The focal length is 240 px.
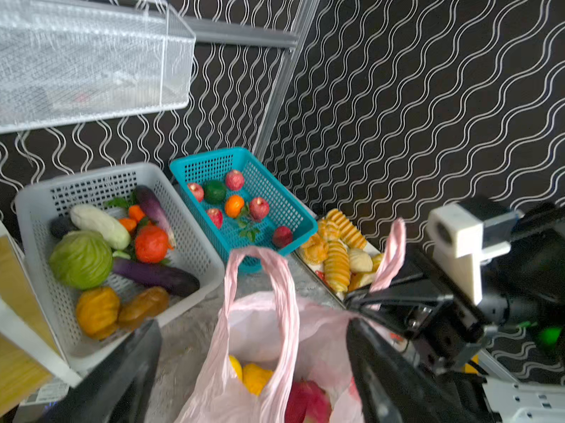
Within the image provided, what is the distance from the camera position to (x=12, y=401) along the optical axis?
8.23 inches

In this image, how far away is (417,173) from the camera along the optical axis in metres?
0.649

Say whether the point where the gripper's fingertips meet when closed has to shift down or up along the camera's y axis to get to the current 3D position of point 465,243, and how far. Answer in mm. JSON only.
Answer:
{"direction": "up", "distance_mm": 23}

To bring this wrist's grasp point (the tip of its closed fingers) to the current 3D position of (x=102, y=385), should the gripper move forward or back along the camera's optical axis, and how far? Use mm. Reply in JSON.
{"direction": "back", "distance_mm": 35}

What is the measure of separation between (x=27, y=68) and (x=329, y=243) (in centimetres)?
67.8

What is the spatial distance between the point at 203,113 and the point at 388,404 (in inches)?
26.40

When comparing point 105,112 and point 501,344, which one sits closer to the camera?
point 105,112

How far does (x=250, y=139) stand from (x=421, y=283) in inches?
29.29

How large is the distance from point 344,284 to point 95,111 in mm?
615

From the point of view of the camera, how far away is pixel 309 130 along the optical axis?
79.5cm

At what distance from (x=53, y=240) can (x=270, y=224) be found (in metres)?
0.503

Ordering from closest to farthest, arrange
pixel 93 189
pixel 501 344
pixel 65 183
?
pixel 65 183 → pixel 93 189 → pixel 501 344

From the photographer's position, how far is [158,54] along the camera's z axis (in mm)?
306

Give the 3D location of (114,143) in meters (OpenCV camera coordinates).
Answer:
(-0.373, -0.141, 0.478)

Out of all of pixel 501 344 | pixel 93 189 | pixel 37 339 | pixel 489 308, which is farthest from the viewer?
pixel 501 344

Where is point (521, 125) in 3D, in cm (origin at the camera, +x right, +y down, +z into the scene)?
(45.6, -15.7, 50.8)

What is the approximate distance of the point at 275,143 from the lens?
0.903 m

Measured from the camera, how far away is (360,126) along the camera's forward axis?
2.262 ft

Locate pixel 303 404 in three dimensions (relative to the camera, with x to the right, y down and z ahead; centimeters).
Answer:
(2.8, 27.4, 38.2)

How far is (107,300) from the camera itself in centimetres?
37.7

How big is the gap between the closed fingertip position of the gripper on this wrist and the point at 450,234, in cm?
18.5

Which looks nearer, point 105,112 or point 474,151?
point 105,112

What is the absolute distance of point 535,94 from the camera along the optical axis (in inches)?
18.97

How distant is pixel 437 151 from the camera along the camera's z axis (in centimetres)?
60.6

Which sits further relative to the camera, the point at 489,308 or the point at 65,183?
the point at 65,183

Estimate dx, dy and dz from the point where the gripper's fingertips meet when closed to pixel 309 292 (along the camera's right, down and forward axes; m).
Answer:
(0.075, 0.143, 0.525)

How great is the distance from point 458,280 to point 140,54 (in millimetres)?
439
